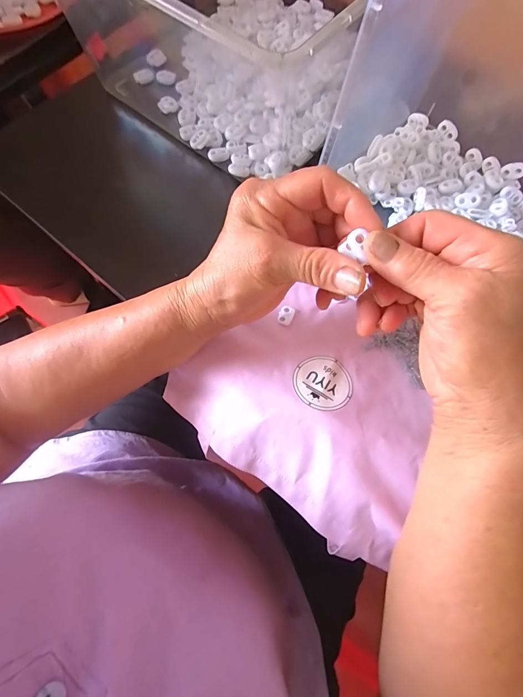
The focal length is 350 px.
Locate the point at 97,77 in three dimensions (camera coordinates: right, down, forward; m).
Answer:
(-0.187, -0.309, 0.401)

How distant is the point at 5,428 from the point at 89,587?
0.499 ft

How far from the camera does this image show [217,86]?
390 millimetres

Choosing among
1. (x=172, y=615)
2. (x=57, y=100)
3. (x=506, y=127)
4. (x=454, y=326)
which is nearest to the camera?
(x=454, y=326)

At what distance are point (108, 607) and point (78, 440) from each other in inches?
11.32

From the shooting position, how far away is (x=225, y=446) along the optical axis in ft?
0.952

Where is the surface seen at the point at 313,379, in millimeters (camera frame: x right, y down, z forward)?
(42, 25, 282)

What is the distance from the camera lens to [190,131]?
1.231ft

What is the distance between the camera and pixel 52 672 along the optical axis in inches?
6.43

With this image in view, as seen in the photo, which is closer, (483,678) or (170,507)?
(483,678)

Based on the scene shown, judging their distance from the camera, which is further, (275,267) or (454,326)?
(275,267)

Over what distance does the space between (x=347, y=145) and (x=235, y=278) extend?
0.879 ft

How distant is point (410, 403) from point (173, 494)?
0.807 ft

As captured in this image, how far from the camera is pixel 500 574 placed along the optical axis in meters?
0.184

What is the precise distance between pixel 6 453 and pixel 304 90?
1.498ft

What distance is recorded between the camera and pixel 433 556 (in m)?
0.203

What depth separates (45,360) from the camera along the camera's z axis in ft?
0.874

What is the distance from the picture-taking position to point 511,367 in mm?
172

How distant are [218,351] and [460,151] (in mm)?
330

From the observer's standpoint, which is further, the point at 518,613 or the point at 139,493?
the point at 139,493

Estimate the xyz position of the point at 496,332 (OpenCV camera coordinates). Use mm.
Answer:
(114, -8, 170)

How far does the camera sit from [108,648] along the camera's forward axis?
0.174m

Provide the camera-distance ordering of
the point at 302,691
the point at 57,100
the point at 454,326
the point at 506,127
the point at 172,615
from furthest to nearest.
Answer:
the point at 57,100
the point at 506,127
the point at 302,691
the point at 172,615
the point at 454,326
